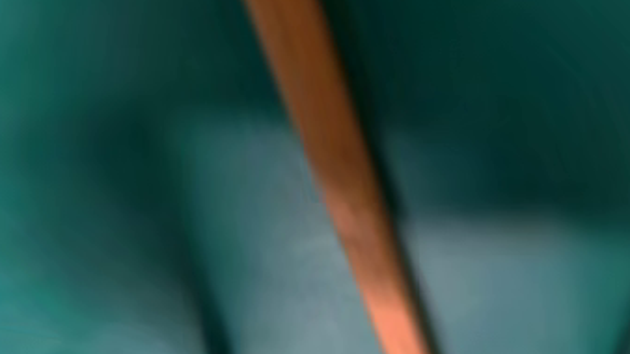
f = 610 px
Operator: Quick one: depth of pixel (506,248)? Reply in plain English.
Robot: 3.3 in or so.
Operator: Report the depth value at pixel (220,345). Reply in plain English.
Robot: Around 3.9 in.
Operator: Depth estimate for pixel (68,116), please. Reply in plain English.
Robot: 3.3 in or so.
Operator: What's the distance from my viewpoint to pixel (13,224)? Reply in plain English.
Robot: 3.6 in, roughly.
